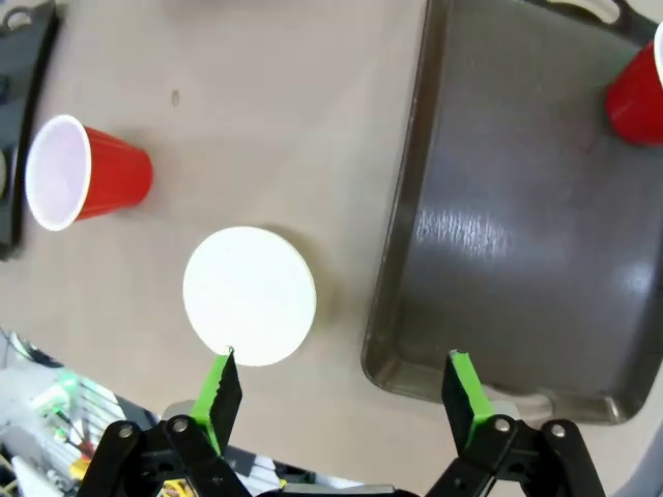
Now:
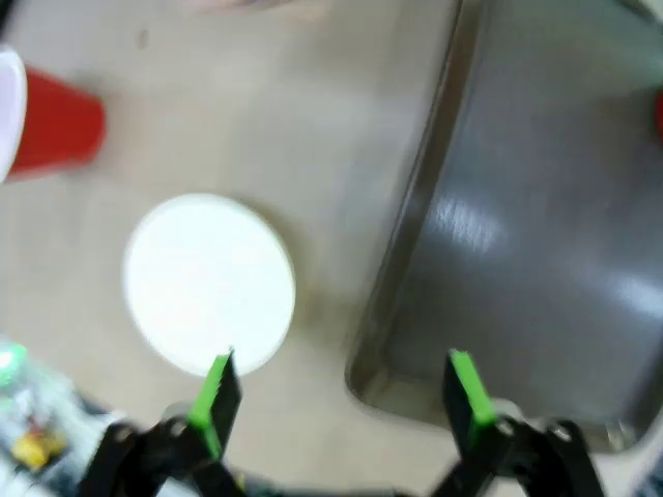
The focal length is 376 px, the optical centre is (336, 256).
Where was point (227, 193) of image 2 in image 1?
[257, 221]
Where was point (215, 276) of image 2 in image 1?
[252, 286]
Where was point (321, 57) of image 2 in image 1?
[322, 107]
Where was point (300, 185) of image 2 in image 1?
[315, 211]
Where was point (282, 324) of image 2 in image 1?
[305, 319]
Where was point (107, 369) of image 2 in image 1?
[161, 376]
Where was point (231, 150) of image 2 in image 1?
[258, 187]
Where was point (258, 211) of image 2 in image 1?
[283, 234]
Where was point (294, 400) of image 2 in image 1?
[322, 390]
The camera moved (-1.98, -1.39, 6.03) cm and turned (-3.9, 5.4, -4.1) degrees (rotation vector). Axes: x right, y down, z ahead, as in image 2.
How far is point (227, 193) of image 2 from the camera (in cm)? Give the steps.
In image 1: (257, 221)
Lens distortion: small
Corrected for the turn = (257, 221) rotated by (3.9, -5.4, 4.1) degrees = (222, 187)
Shift in y = 187 − 193 = -6 px, too small to triangulate
Depth ≈ 25.4 cm
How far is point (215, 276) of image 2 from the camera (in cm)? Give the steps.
In image 1: (252, 286)
Lens distortion: small
Corrected for the turn = (252, 286) rotated by (3.9, -5.4, 4.1) degrees = (213, 253)
Shift in y = 253 − 276 = -23 px
Pixels from centre = 253 − 256 = -3 px
Depth = (focal length × move down − pixels from centre × move ahead) / shift = (376 × (-1.39) − (-3) × 6.03) / (-23) = (-522.64 − (-18.09)) / (-23) = -504.55 / (-23) = 21.9 cm
